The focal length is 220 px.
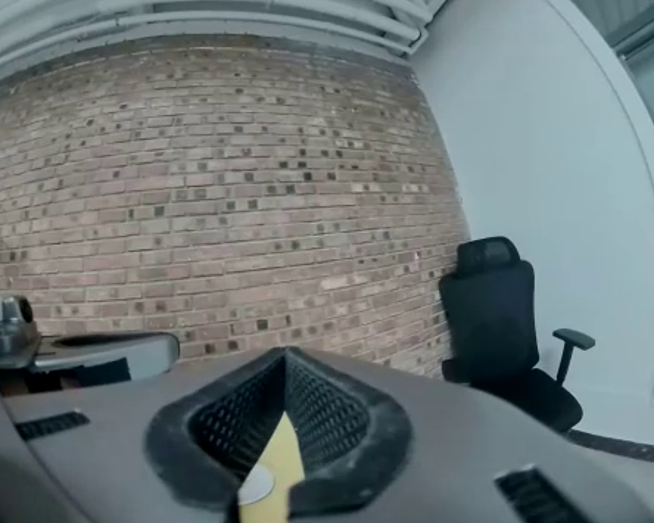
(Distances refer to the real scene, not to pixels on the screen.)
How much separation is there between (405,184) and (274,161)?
719mm

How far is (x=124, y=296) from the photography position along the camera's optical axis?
1.981 ft

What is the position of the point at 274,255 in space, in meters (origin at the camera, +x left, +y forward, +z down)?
(0.203, 0.851, -0.022)

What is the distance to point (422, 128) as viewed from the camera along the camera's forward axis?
4.247 feet

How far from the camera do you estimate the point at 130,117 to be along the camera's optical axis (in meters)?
0.609

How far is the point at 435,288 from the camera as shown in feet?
3.895

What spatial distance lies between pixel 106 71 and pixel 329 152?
127.2 centimetres

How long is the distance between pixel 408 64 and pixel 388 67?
0.297 meters

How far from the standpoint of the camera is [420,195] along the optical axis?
3.953 feet

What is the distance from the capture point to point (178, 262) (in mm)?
698

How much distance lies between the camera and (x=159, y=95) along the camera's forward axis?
665 millimetres

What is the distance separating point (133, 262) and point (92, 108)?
80.7cm

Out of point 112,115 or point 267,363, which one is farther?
point 112,115

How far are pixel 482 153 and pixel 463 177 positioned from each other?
0.652 feet

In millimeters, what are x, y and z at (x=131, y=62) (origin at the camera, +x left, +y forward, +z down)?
(962, 588, -1016)

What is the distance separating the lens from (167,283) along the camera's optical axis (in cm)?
67.6

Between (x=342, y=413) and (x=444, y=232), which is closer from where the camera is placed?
(x=342, y=413)

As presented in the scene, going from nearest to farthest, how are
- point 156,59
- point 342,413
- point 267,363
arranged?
point 342,413 < point 267,363 < point 156,59

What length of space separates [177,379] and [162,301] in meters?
0.806

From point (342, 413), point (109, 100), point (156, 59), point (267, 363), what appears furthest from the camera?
point (156, 59)

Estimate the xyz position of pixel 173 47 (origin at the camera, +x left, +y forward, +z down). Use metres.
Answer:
(0.779, 0.681, -1.144)

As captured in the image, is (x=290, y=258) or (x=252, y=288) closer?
(x=252, y=288)

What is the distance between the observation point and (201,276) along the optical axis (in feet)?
2.398
